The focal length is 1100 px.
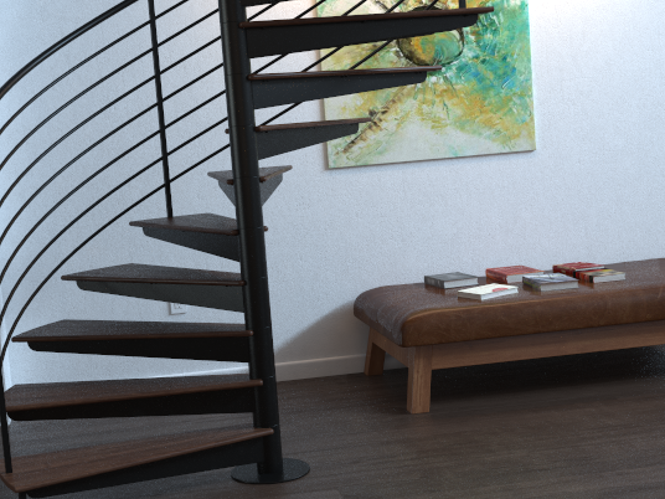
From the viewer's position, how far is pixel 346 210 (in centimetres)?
564

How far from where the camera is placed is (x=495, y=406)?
4.90 metres

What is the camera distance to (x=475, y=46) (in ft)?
18.7

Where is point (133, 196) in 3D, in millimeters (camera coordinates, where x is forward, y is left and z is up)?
(5404, 989, 262)

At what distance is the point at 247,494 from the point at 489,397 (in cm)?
153

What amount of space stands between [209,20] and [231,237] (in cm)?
169

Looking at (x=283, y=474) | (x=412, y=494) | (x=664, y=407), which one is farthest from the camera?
(x=664, y=407)

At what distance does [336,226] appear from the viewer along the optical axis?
5.64 m

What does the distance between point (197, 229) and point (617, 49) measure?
2.72 metres

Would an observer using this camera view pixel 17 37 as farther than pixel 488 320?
Yes

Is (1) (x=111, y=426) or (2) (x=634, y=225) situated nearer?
(1) (x=111, y=426)

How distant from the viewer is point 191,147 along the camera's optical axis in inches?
214

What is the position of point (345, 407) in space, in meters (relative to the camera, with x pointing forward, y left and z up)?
(5.03, -0.06, -0.72)

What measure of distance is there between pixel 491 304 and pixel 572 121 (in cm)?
140

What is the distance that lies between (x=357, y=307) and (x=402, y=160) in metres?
0.78

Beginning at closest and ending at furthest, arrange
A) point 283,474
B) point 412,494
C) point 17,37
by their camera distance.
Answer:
1. point 412,494
2. point 283,474
3. point 17,37

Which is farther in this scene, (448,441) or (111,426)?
(111,426)

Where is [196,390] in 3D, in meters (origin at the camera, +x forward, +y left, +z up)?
(4.01, 0.50, -0.52)

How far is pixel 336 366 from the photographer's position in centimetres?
570

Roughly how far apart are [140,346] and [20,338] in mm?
494

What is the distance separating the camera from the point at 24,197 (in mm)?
5290

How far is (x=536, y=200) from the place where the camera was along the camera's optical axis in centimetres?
585

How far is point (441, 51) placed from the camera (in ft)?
18.5
